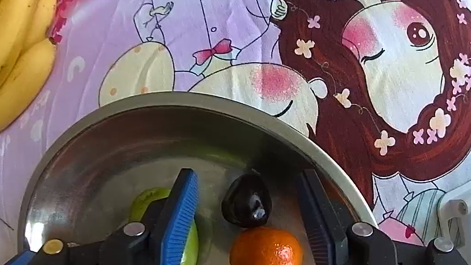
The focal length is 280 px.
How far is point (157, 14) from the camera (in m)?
0.202
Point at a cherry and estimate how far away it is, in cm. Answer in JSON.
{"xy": [247, 206], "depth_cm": 13.5}
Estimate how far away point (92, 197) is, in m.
0.166
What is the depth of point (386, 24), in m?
0.170
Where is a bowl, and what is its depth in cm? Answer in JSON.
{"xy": [193, 107], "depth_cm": 14.5}
